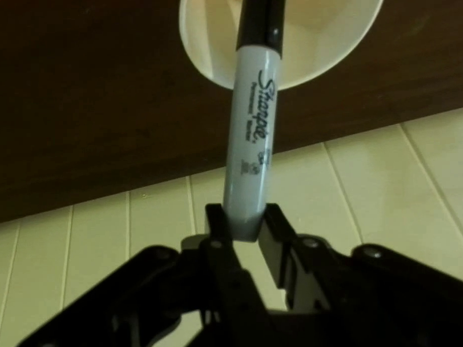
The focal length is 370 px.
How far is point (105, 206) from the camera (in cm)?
48.2
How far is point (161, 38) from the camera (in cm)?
29.1
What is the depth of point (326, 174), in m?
0.406
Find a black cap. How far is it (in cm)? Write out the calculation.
Pixel: (253, 33)
Edges: (239, 24), (282, 27)
Size in the image = √((282 − 239)² + (27 − 24)²) = 43 px
Actual size ≈ 1.8 cm
Distance from the camera = focal length × actual size ÷ size in the image = 370 × 1.8 ÷ 43 = 15.5 cm
